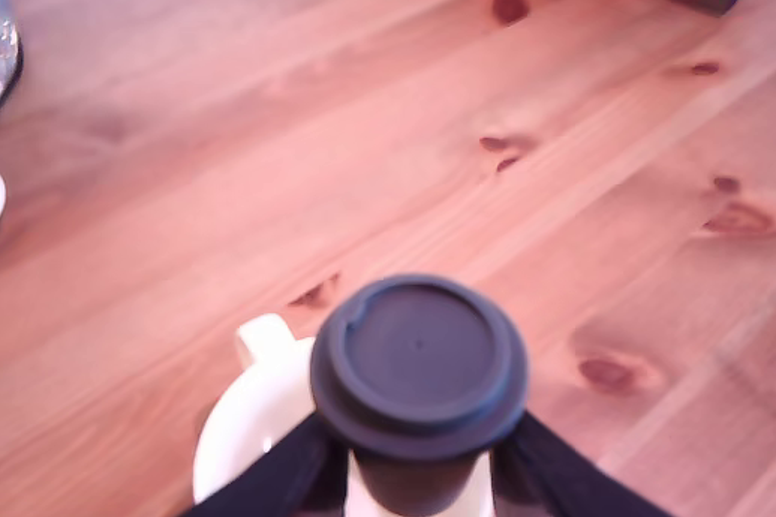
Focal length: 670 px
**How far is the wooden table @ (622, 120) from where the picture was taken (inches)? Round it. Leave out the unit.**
16

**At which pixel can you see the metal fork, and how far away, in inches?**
can't see any metal fork

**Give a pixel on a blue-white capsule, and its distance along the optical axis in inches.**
not found

